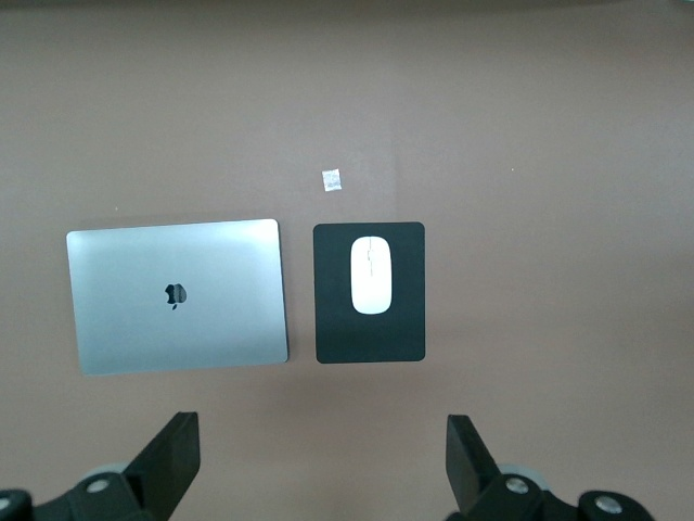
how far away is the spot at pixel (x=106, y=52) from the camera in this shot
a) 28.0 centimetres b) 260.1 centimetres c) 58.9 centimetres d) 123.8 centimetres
c
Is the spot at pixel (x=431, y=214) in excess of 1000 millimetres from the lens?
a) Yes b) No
b
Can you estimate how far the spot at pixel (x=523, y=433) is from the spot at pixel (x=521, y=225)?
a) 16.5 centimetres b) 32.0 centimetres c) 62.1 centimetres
b
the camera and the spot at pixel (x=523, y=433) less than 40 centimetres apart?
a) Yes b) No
b
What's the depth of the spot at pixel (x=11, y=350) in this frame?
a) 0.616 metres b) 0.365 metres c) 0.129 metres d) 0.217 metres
a
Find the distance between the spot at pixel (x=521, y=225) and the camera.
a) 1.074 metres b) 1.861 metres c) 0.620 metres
c
